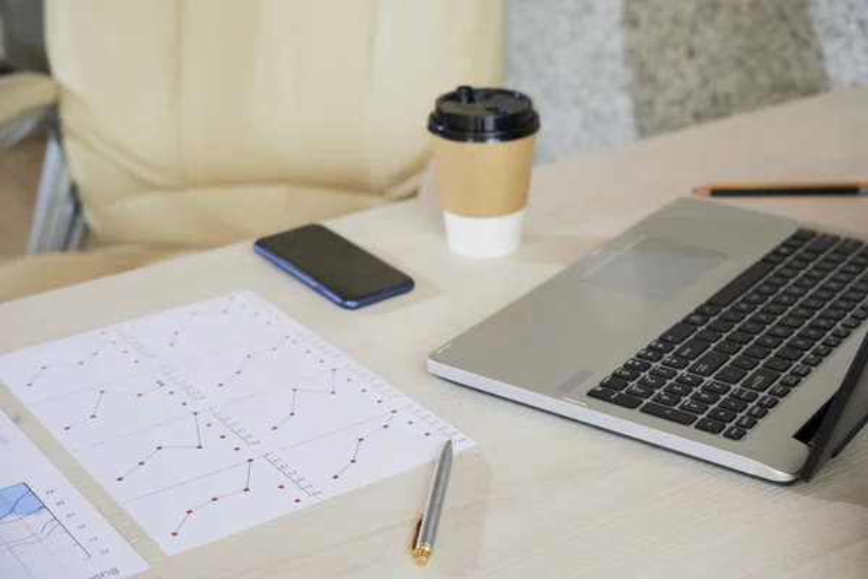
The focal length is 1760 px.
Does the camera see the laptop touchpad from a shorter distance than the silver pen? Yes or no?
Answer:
no
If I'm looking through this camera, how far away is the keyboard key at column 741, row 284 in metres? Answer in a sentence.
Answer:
I'd estimate 1.37 m.
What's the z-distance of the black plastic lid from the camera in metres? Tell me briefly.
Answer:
Looks like 1.39 m.
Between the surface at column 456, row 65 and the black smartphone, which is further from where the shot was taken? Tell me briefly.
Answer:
Farther: the surface at column 456, row 65
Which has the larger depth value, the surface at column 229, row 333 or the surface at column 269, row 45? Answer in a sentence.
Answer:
That would be the surface at column 269, row 45.
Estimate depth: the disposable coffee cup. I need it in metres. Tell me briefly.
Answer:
Roughly 1.41 m from the viewpoint.
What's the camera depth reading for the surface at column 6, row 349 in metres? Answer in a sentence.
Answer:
It's 1.32 m away.
